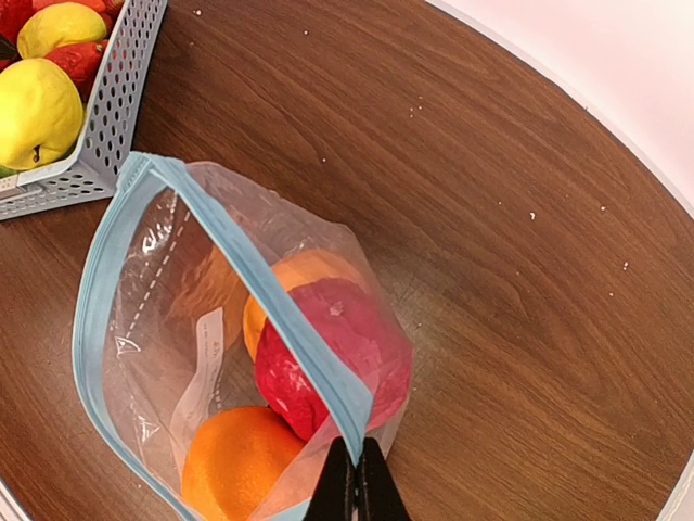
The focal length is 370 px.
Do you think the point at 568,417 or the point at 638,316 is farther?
the point at 638,316

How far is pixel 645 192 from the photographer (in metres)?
0.304

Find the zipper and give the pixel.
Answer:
[260, 295]

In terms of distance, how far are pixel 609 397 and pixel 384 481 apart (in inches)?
11.78

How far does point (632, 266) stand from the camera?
284 millimetres

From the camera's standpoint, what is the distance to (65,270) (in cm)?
26.0

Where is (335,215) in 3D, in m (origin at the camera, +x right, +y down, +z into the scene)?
(-0.013, -0.033, 0.281)

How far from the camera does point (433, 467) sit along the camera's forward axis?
24.0 cm

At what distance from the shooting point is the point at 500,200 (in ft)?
0.953

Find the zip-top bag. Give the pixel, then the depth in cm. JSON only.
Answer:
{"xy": [163, 326], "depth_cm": 25.5}

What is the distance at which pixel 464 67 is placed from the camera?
0.323 metres

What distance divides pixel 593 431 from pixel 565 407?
4.3cm

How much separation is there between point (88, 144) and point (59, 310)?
0.150 m

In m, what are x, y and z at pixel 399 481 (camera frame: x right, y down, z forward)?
(0.035, 0.165, 0.237)

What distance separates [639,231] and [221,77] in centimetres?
43.9

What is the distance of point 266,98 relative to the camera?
0.304 meters

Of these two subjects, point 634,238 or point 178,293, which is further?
point 634,238

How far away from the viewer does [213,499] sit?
11.3cm
